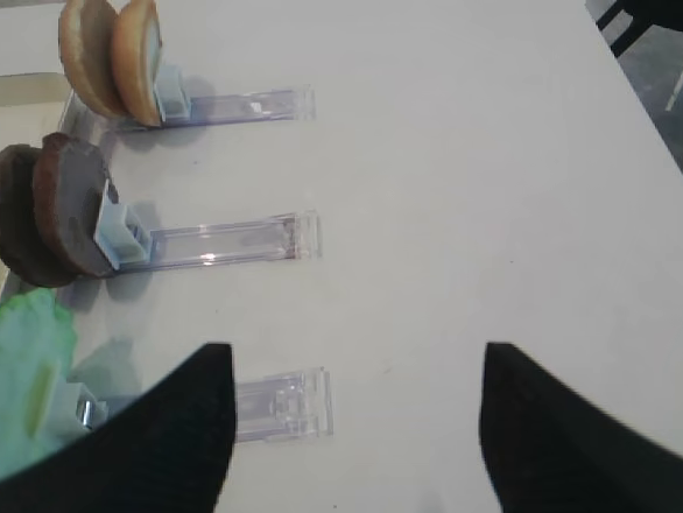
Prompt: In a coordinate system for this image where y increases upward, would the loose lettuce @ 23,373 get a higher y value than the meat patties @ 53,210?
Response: no

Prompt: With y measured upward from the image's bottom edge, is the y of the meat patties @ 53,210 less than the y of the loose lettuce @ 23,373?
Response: no

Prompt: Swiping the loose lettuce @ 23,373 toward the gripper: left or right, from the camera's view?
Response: right

